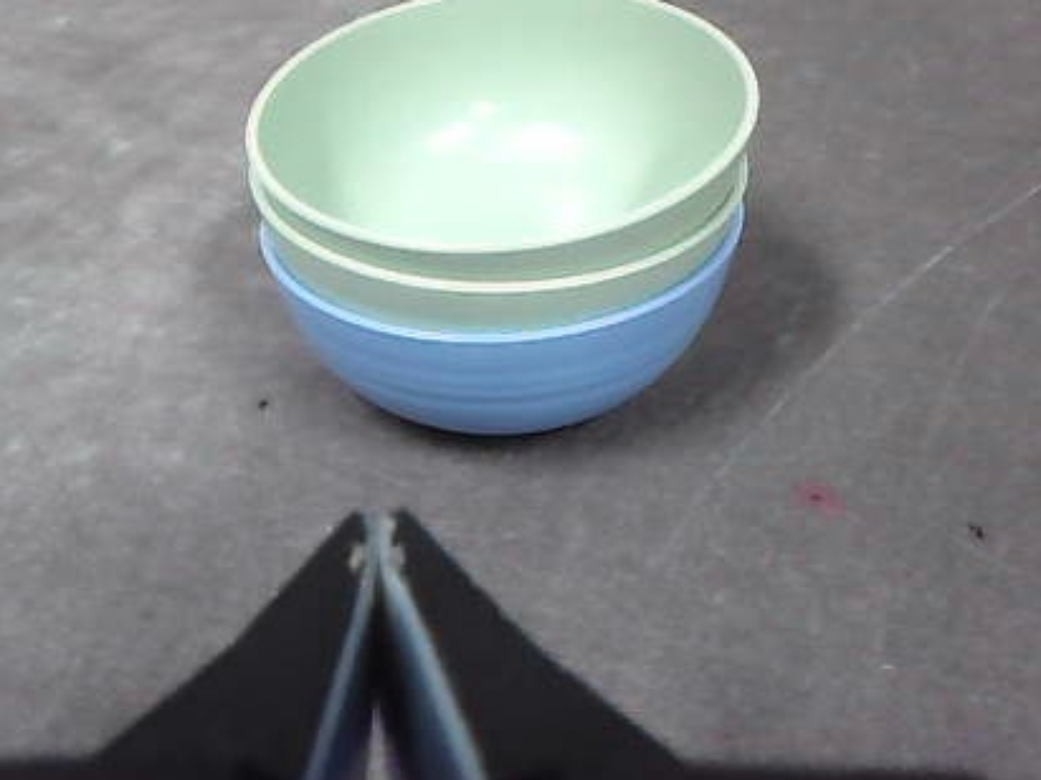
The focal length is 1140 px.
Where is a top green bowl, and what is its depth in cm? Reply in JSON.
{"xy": [497, 132], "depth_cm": 36.2}
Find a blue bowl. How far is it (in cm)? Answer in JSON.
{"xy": [525, 381], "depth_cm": 28.2}
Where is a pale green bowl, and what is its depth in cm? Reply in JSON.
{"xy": [391, 297], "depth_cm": 27.3}
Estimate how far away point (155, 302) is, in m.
0.403
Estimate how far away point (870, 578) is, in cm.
27.3
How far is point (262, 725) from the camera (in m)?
0.083
